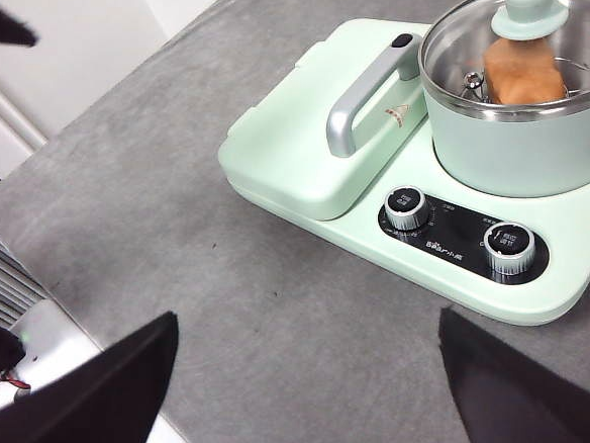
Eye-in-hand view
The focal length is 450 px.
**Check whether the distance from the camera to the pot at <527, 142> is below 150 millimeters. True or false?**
False

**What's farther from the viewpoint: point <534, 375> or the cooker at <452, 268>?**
cooker at <452, 268>

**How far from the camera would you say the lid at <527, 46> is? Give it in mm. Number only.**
319

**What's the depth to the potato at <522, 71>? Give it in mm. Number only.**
320

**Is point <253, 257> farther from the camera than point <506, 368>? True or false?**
True

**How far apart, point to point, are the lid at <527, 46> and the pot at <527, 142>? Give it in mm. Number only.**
72

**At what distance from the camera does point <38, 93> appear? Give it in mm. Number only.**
1404

